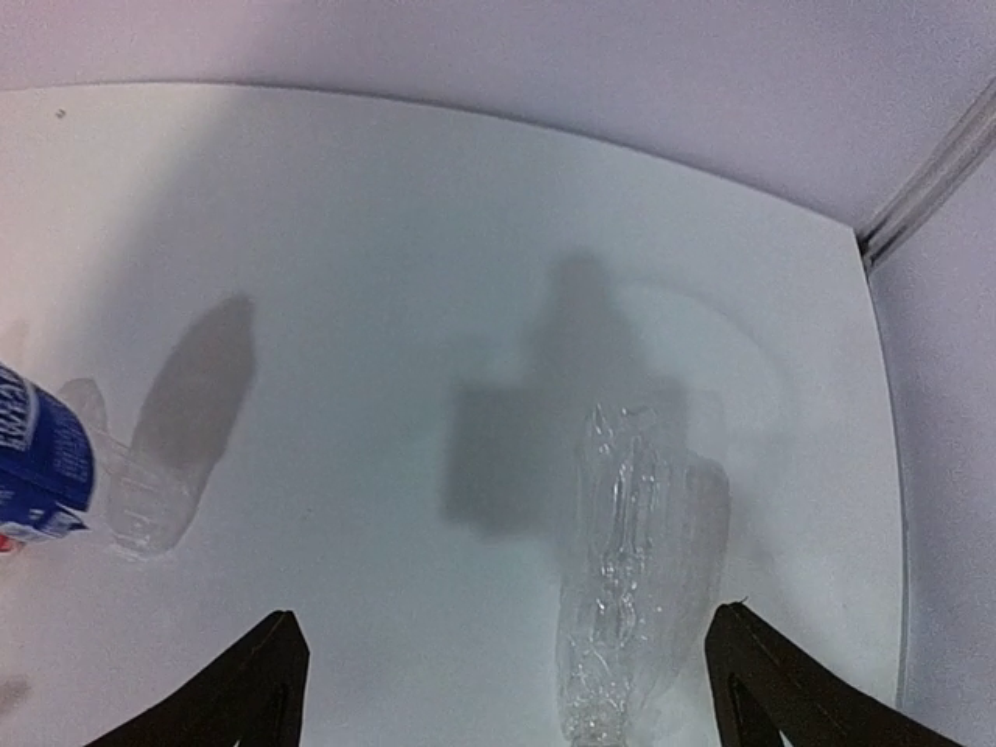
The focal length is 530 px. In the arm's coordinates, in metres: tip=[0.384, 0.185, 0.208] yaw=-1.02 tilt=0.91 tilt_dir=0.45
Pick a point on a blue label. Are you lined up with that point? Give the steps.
Blue label: at (47, 455)
Where the gripper would land, going straight down: (463, 630)
Offset right in the image ≈ -0.167 m
Offset up in the image ≈ 0.047 m
Image right, in the arm's axes = (cos(yaw), sin(yaw)) = (cos(-1.02), sin(-1.02)) = (0.523, -0.852)
Image up, in the arm's axes = (-sin(yaw), cos(yaw)) = (0.852, 0.523)
Move = offset right · image right + offset up · image up = -0.167 · (0.523, -0.852) + 0.047 · (0.852, 0.523) = (-0.047, 0.167) m
New position = tip + move = (0.384, 0.185) + (-0.047, 0.167) = (0.337, 0.352) m
Distance to move = √((-0.047)² + 0.167²) = 0.173 m
Lined up (within 0.02 m)? 0.173 ≥ 0.02, so no
